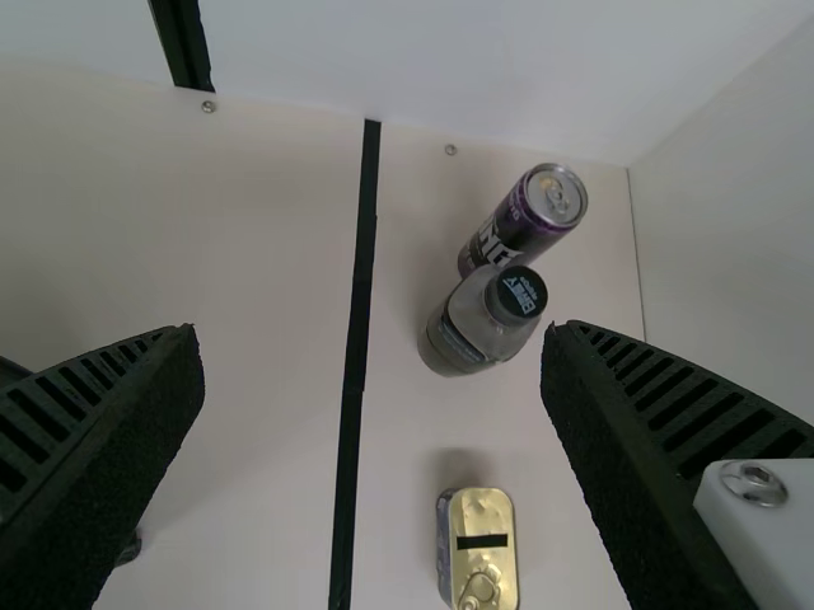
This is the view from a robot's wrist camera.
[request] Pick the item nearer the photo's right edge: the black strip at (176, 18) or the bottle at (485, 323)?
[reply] the bottle
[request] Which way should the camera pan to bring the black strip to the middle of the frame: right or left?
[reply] left
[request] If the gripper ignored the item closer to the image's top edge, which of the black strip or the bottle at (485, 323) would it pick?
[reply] the bottle
